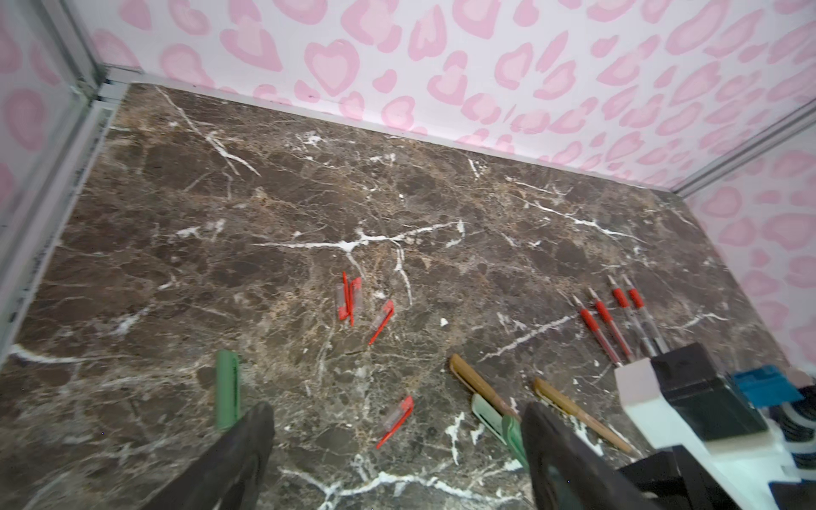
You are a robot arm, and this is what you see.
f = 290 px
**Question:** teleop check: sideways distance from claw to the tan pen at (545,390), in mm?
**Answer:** right: 171 millimeters

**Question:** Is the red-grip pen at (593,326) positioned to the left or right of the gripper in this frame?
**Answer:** right

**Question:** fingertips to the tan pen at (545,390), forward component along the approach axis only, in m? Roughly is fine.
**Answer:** ~0.17 meters

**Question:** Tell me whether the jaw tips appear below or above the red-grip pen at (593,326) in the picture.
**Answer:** below

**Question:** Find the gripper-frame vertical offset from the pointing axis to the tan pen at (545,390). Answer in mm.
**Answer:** down: 194 millimeters

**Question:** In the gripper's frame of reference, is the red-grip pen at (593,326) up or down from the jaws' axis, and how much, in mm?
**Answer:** down: 183 millimeters

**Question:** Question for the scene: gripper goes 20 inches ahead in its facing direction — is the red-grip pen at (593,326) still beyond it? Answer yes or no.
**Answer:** no

